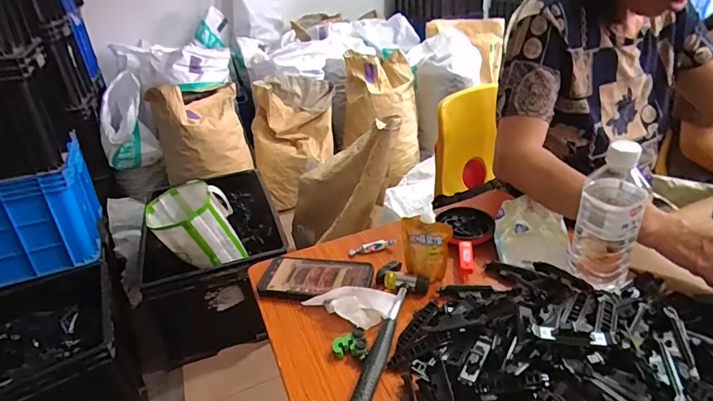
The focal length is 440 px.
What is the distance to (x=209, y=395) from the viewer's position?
1234 mm

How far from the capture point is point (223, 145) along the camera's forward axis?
1.80m

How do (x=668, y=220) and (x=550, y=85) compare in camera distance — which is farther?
(x=550, y=85)

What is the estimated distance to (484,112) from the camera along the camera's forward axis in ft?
3.78

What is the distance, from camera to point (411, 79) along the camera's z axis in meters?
2.09

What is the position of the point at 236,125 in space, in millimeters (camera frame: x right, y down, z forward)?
(-572, -359, 2087)

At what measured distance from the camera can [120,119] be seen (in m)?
2.19

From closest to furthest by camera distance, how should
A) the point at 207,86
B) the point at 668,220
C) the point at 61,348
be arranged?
1. the point at 668,220
2. the point at 61,348
3. the point at 207,86

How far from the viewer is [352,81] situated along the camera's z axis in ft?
6.79

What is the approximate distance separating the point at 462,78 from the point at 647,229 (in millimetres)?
1696

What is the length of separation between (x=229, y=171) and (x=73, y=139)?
0.58 meters

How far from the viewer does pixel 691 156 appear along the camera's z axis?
128.0 cm

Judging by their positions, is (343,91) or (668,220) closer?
(668,220)

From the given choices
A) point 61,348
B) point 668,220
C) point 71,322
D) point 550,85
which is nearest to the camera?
point 668,220

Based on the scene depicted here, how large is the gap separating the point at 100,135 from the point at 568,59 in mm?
2006

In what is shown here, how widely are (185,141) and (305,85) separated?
25.93 inches

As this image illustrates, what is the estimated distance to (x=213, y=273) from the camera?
1.21 metres

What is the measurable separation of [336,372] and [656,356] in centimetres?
33.5

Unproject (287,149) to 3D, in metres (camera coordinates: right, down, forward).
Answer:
(-0.338, -0.248, 2.135)

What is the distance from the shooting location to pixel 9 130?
118.7 cm

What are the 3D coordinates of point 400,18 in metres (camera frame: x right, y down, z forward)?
(0.277, -1.142, 2.731)

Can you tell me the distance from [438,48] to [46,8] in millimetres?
1867

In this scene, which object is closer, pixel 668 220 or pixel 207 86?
pixel 668 220
